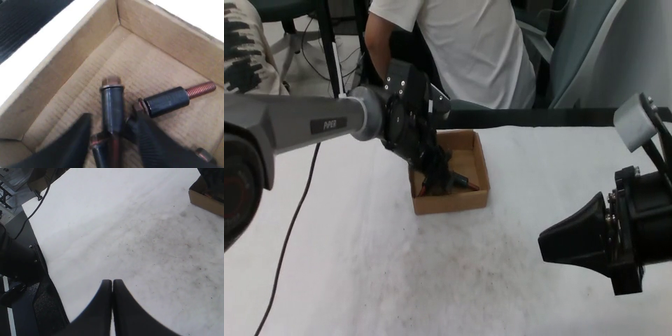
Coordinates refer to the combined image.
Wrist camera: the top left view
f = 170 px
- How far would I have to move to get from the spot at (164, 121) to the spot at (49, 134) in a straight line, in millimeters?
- about 103 mm
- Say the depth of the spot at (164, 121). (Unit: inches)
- about 6.1 in
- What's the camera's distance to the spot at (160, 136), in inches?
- about 3.4 in
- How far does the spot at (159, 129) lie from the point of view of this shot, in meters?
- about 0.094 m
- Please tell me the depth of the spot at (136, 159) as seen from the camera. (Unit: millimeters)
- about 146 mm
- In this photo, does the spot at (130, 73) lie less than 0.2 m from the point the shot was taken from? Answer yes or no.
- yes
